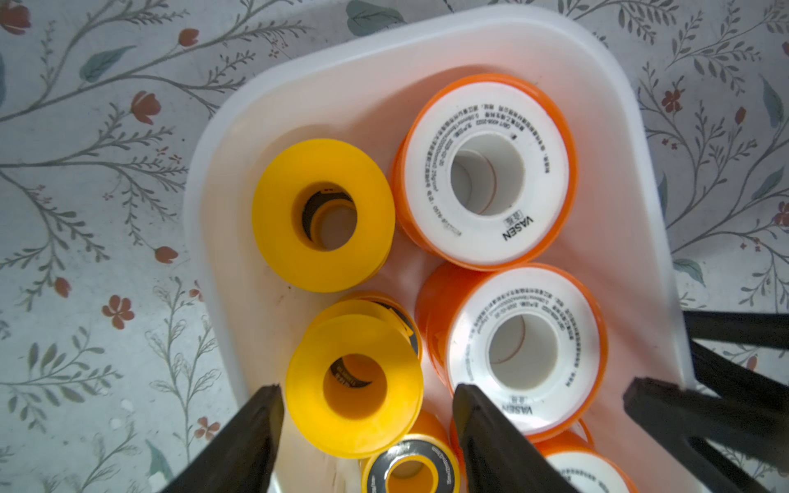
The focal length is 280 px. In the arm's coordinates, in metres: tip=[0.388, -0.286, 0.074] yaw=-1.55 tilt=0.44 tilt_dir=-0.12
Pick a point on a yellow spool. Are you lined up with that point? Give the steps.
Yellow spool: at (354, 430)
Spot straight below the gripper: (373, 372)
Gap right in the picture ≈ -0.007 m
Gap up in the picture ≈ -0.017 m
Picture right, in the arm's axes = (cos(yaw), sin(yaw)) = (cos(-1.55), sin(-1.55)) = (0.021, -1.000)
Picture up, in the arm's axes = (-sin(yaw), cos(yaw)) = (1.000, 0.021)
Move = gap right × picture right + gap up × picture up = -0.007 × (0.021, -1.000) + (-0.017) × (1.000, 0.021) = (-0.017, 0.007) m
Target = tip + move = (0.388, -0.286) + (-0.017, 0.007) = (0.371, -0.279) m
Length of the move = √((-0.017)² + 0.007²) = 0.018 m
Lined up (within 0.02 m)? 0.018 < 0.02, so yes
